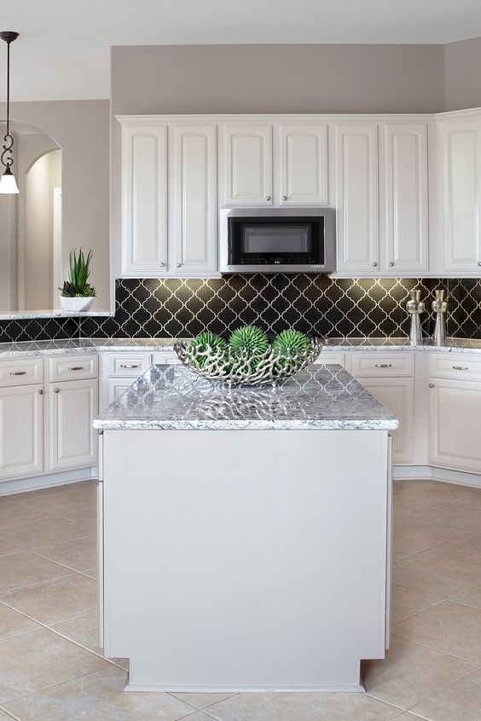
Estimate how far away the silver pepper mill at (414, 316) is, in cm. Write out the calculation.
Endpoints: (415, 289), (415, 346)
Physical span ≈ 38.1 cm
Apparent span = 346 - 289 = 57 px
Focal length ≈ 780 px
Depth = focal length · physical span / apparent span = 780 · 38.1 / 57 = 521.4 cm
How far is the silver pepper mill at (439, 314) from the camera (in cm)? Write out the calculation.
Endpoints: (439, 289), (439, 346)
Physical span ≈ 38.0 cm
Apparent span = 346 - 289 = 57 px
Depth = focal length · physical span / apparent span = 780 · 38.0 / 57 = 520.0 cm
